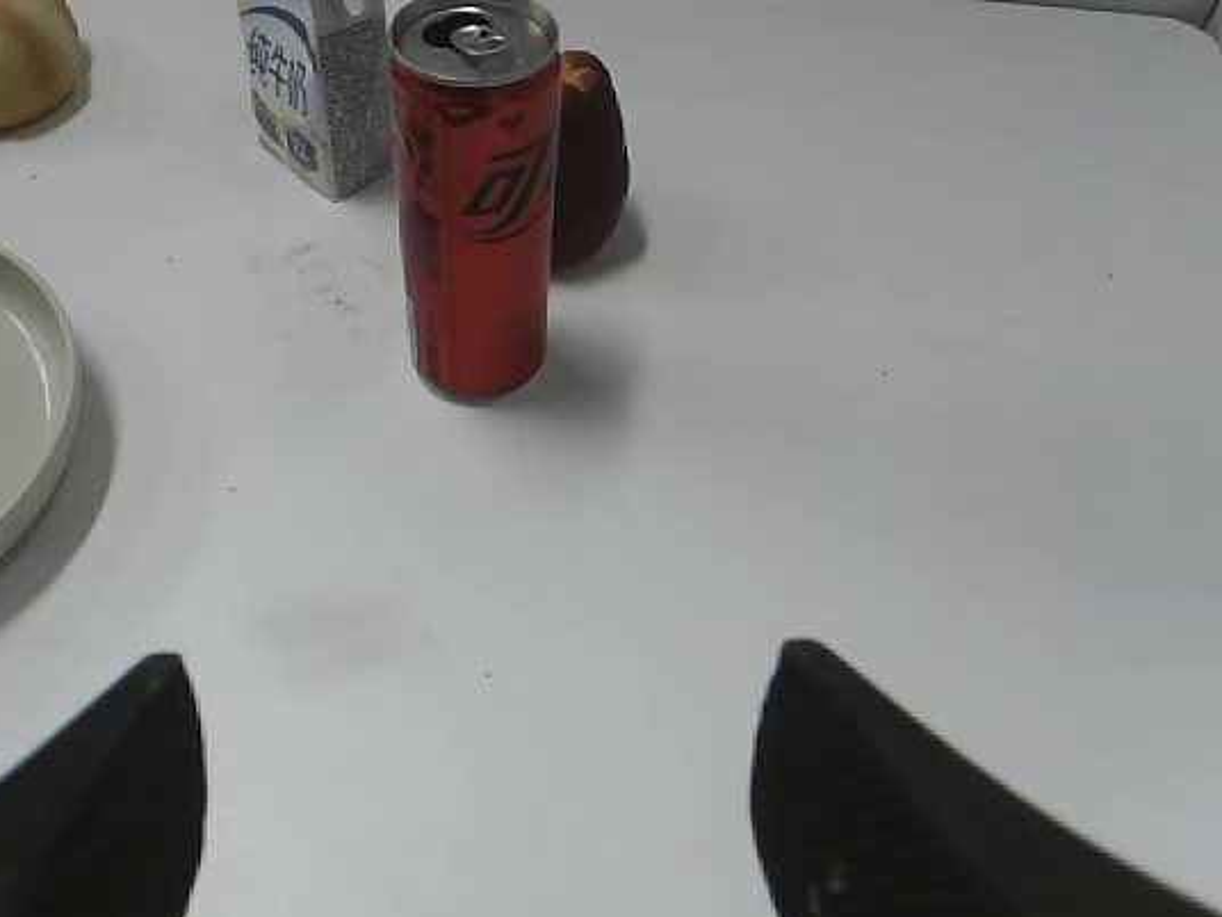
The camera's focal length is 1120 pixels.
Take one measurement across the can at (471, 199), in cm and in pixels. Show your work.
Real size ~ 5.2 cm
Endpoints: (400, 199), (552, 199)
Size in pixels = 552 - 400 = 152 px
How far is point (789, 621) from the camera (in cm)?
38.1
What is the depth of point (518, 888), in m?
0.33
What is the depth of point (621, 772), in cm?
34.9
